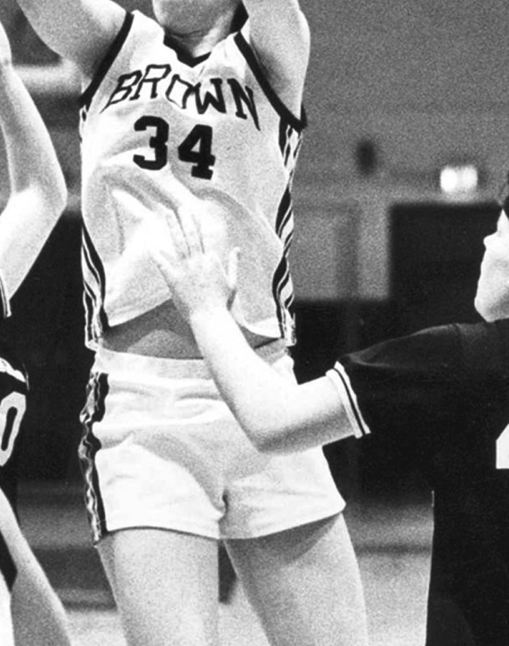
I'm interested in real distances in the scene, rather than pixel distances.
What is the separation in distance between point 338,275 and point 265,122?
19015mm

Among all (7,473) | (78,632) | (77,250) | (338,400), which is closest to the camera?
(338,400)

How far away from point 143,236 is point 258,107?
1.13 ft

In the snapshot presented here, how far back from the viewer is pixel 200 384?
742cm

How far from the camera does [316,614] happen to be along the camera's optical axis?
7.38 meters

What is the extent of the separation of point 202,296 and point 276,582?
1.62 metres

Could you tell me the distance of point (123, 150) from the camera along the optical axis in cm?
738

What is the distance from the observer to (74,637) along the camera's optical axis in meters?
19.2

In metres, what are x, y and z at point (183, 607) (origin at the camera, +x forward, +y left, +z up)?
(7.12, 0.12, -0.50)

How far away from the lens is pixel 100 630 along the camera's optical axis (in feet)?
64.6

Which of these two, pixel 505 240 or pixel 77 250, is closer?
pixel 505 240

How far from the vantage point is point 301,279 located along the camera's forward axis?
25602mm

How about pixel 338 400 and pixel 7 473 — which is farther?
pixel 7 473

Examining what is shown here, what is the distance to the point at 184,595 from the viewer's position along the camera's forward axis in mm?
7143

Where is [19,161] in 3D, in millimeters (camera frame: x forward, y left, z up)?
(7781, 452, 310)

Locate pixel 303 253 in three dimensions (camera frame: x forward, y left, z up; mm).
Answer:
(26419, -322, 453)

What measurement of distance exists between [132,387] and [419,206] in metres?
19.5

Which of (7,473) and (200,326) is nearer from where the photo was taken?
(200,326)

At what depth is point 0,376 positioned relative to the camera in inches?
273

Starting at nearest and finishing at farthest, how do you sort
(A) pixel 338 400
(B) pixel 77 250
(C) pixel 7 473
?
(A) pixel 338 400 → (C) pixel 7 473 → (B) pixel 77 250

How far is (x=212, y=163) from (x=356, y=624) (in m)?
0.89

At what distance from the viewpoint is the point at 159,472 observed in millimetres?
7240

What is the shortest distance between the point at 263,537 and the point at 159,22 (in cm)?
103
